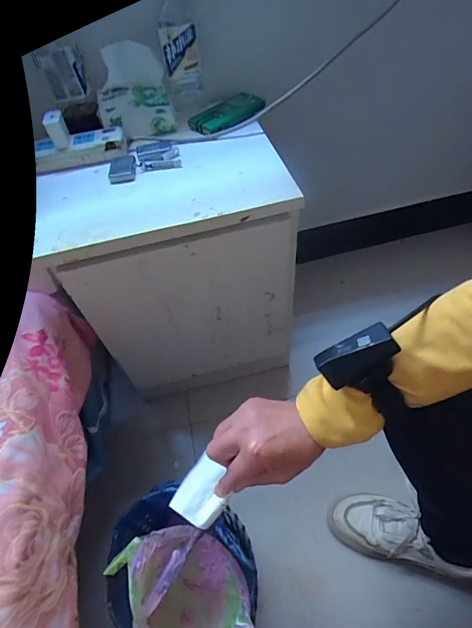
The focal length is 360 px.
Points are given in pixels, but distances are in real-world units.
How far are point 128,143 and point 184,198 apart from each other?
191mm

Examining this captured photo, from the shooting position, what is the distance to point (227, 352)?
73.9 centimetres

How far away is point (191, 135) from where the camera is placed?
610 mm

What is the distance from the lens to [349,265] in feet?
3.621

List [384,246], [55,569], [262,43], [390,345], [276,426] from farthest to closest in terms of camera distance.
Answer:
[384,246] → [262,43] → [55,569] → [276,426] → [390,345]

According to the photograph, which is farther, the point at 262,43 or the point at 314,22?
the point at 262,43

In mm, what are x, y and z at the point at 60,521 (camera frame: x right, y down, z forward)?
(-202, 239, 411)

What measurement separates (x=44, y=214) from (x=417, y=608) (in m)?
0.858

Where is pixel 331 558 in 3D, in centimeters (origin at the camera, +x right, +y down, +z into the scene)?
(17.5, 44.7, 65.3)

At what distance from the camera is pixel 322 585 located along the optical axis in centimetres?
63.0

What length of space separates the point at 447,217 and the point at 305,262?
1.533 feet

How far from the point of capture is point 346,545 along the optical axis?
2.159 ft

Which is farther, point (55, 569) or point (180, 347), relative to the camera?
point (180, 347)

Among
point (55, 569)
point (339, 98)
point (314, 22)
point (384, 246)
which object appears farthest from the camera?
point (384, 246)

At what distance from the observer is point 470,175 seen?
1010mm

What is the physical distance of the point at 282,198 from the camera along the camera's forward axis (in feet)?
1.594

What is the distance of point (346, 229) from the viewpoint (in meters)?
1.056

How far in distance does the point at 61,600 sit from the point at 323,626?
1.464 ft

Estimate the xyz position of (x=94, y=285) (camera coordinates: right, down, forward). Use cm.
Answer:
(-20.7, -4.1, 52.2)

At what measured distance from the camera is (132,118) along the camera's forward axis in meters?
0.594

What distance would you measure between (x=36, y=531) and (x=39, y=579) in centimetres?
4.4

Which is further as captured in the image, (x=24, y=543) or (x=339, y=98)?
(x=339, y=98)

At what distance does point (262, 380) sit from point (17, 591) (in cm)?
63.8
